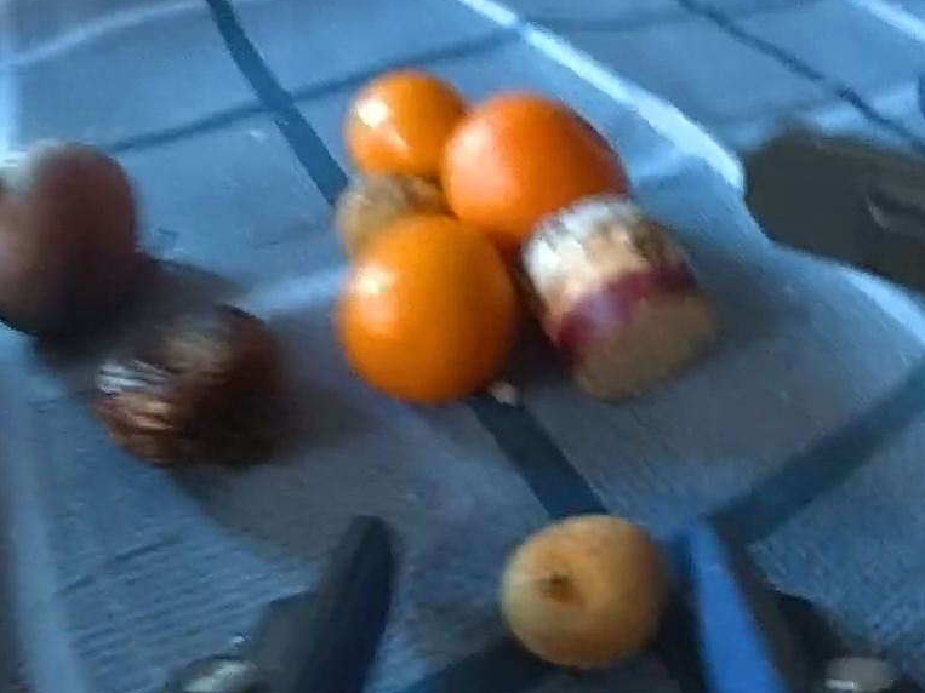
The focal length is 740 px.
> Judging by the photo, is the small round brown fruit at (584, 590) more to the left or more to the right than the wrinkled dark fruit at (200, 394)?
Right
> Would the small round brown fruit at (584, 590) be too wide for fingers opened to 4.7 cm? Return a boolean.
False
